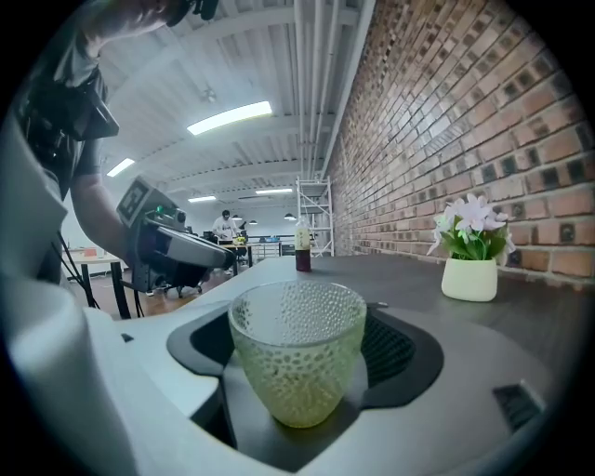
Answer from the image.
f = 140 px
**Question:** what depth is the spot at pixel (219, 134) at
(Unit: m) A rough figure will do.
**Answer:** 2.09

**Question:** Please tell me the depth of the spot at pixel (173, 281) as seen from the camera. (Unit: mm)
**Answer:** 170

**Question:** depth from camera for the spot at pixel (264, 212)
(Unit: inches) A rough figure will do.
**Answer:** 194

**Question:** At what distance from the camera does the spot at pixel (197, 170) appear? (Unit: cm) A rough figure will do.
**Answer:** 351

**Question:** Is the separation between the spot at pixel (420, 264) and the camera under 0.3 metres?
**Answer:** no

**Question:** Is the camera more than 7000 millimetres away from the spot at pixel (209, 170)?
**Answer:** no

